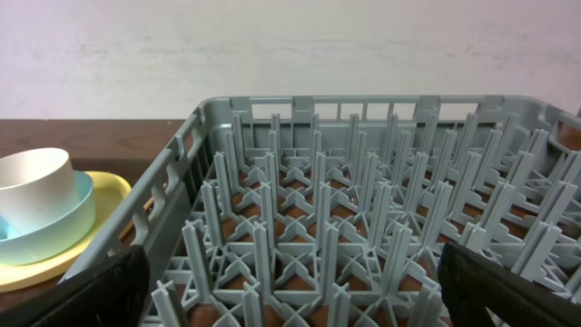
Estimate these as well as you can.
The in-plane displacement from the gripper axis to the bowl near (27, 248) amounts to 0.249 m left and 0.119 m down.
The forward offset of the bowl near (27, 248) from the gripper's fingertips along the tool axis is 0.145 m.
